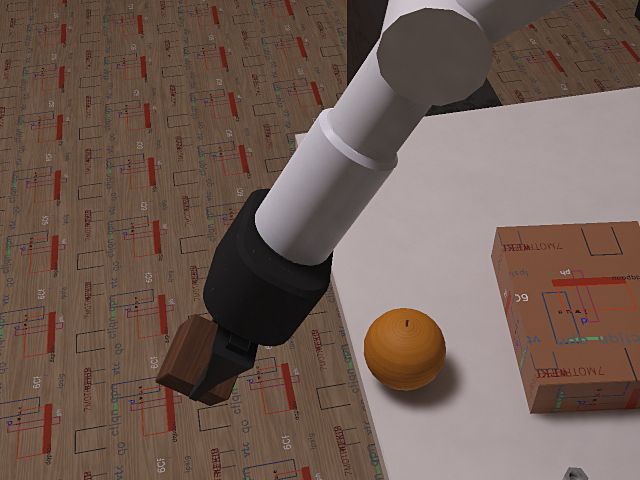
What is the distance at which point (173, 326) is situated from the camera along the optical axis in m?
1.906

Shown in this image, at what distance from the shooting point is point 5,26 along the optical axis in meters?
2.813

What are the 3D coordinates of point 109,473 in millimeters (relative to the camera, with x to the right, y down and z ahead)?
(-423, 469, 1653)

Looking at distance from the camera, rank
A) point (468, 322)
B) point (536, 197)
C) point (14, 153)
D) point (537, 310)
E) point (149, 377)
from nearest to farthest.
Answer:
point (537, 310), point (468, 322), point (536, 197), point (149, 377), point (14, 153)

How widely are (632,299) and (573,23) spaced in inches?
83.92

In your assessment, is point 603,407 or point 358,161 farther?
point 603,407

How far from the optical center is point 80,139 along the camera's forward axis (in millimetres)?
2385

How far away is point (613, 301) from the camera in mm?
844

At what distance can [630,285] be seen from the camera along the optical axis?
0.858 meters

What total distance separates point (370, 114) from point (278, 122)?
2.043m

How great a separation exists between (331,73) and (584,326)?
1879 millimetres

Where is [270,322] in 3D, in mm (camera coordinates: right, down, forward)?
(-28, 46, 458)

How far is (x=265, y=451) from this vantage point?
168.0 cm

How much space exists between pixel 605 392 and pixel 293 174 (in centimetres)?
49.2

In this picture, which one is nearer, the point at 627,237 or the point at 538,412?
the point at 538,412

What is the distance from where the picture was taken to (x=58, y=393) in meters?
1.786

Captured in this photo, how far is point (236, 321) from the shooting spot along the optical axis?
0.460m
